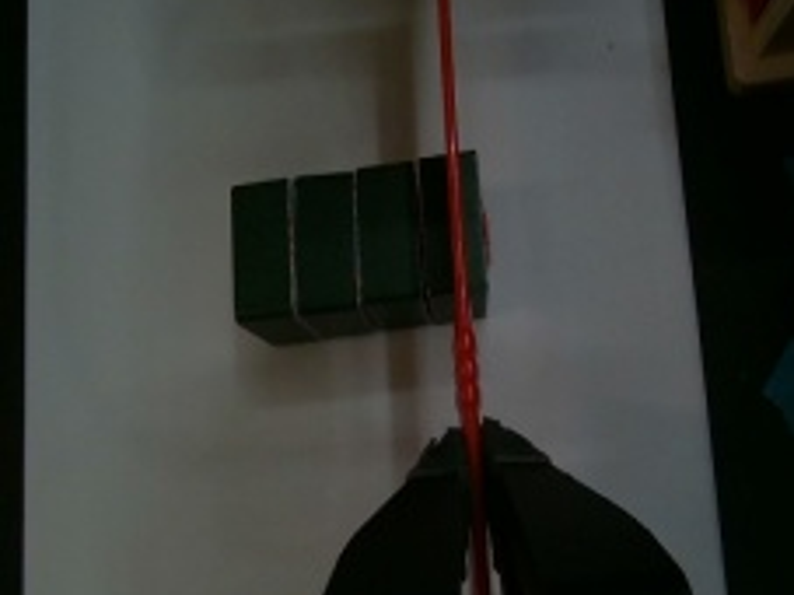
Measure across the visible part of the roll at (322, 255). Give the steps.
Real size ~ 2.0 cm
Endpoints: (293, 259), (359, 252)
Size in the image = sqrt((359 - 293)**2 + (259 - 252)**2) = 66 px
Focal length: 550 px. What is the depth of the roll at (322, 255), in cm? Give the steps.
Distance = focal length * real size / size in the image = 550 * 2.0 / 66 = 16.7 cm
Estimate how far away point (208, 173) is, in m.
0.197
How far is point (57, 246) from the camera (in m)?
0.197
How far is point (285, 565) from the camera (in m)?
0.185
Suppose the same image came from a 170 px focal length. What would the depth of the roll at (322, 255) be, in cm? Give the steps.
Distance = focal length * real size / size in the image = 170 * 2.0 / 66 = 5.2 cm
